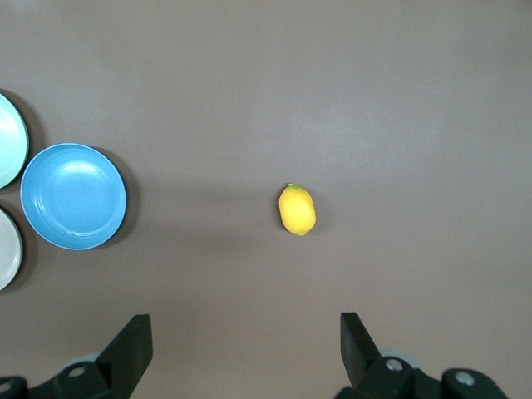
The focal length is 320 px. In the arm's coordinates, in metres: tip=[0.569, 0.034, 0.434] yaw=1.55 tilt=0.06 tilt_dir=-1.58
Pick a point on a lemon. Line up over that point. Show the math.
Lemon: at (296, 207)
Where the gripper would land: (273, 205)
Offset right in the picture ~ 0.039 m
Offset up in the picture ~ 0.005 m
Picture right, in the arm's axes = (cos(yaw), sin(yaw)) = (cos(1.55), sin(1.55)) = (0.021, 1.000)
Picture up, in the arm's axes = (-sin(yaw), cos(yaw)) = (-1.000, 0.021)
Move = offset right * picture right + offset up * picture up = 0.039 * (0.021, 1.000) + 0.005 * (-1.000, 0.021) = (-0.004, 0.039) m
Target = tip + move = (0.569, 0.034) + (-0.004, 0.039) = (0.565, 0.073) m
Length of the move = sqrt((-0.004)**2 + 0.039**2) = 0.039 m
Lined up already (within 0.02 m)? 0.039 >= 0.02, so no
